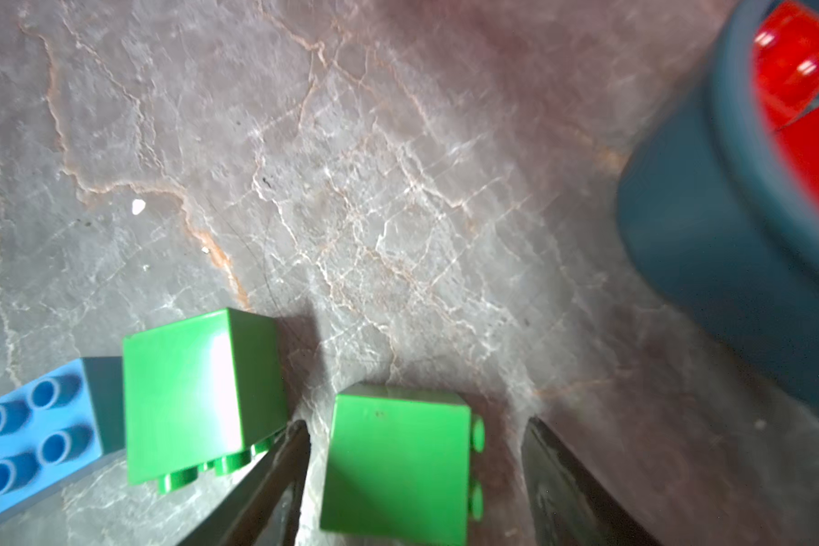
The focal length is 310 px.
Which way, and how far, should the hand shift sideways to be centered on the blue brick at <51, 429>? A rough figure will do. left by 0.11 m
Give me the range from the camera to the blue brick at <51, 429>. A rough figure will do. ~0.10 m
